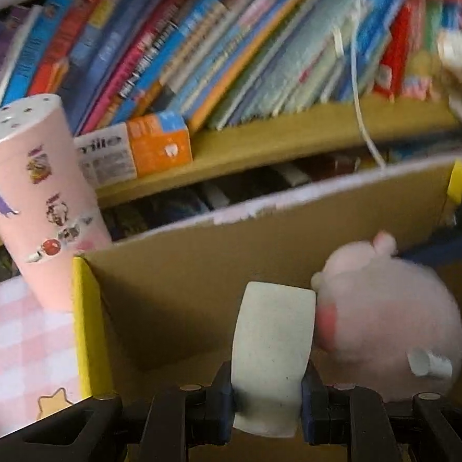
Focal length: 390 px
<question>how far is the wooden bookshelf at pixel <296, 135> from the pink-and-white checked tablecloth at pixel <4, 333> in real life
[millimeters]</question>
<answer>352 mm</answer>
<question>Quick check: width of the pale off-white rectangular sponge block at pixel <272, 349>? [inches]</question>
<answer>1.0 in</answer>
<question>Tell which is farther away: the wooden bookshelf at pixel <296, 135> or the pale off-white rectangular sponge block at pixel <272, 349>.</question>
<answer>The wooden bookshelf</answer>
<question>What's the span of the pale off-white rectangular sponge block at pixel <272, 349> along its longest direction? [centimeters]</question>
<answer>5.9 cm</answer>
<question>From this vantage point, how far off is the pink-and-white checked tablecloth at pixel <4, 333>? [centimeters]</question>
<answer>28.3 cm</answer>
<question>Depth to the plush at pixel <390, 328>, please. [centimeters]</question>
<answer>15.5 cm</answer>
